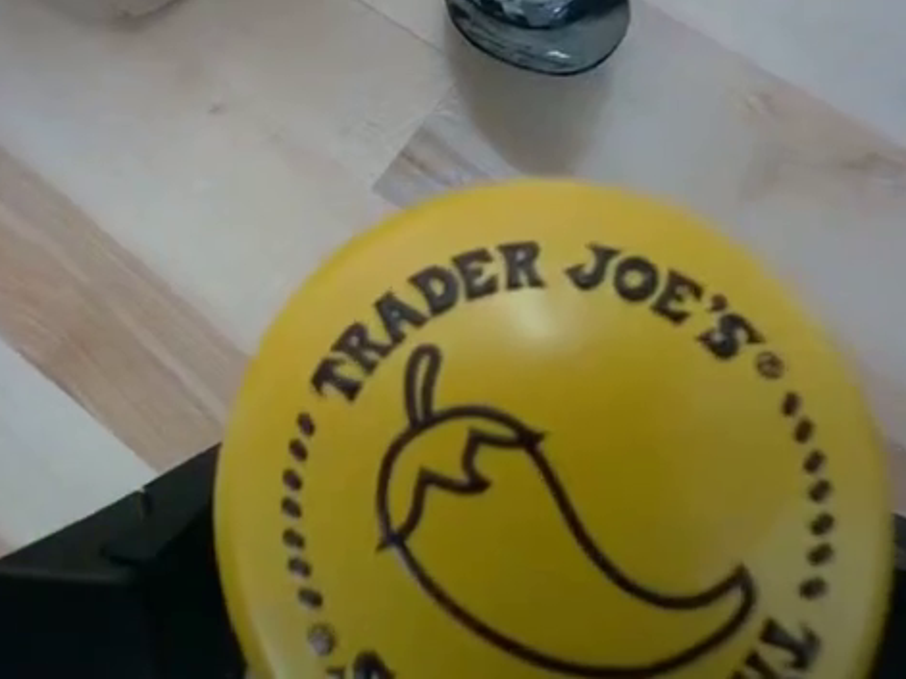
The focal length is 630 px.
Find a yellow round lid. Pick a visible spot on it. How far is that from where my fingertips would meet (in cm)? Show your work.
Where the fingertips would meet: at (478, 442), depth ≈ 10.9 cm
Yellow round lid: at (553, 479), depth ≈ 5.1 cm
Forward = object depth - fingertip depth = 5.1 - 10.9 = -5.8 cm
Right of the fingertips ≈ 0.0 cm
Down from the fingertips ≈ -0.7 cm
Total distance = √(forward² + right² + down²) = √((-5.8)² + 0.0² + (-0.7)²) = 5.8 cm
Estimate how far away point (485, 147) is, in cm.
16.6
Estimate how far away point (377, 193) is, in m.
0.165
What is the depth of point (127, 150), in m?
0.173
